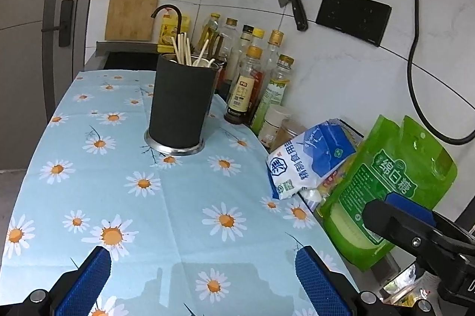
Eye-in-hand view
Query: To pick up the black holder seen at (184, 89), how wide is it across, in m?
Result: Somewhere near 0.096 m.
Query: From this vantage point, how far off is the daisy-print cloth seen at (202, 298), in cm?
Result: Somewhere near 22.9 cm.
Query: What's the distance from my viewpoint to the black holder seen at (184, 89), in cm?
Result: Close to 33.8 cm.
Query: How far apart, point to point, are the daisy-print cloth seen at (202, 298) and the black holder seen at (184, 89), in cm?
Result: It comes to 29.4 cm.
